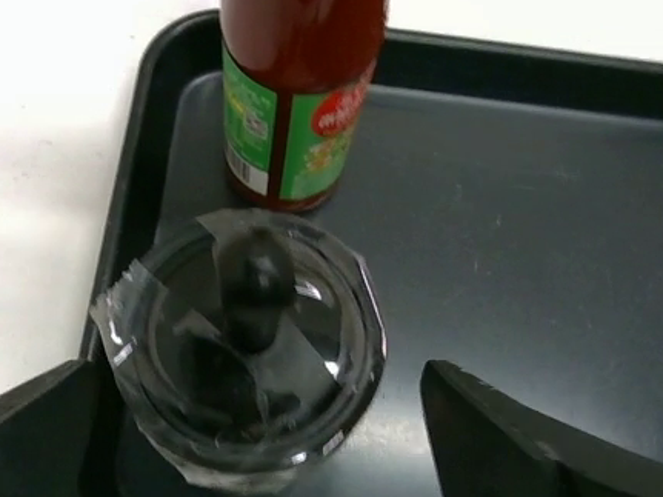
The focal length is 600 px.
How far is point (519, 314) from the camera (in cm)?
25.9
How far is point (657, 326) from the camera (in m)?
0.261
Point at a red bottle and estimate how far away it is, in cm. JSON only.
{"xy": [305, 0], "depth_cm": 15.9}
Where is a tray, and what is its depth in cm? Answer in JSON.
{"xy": [551, 208], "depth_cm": 27.7}
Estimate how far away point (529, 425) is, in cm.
9.8
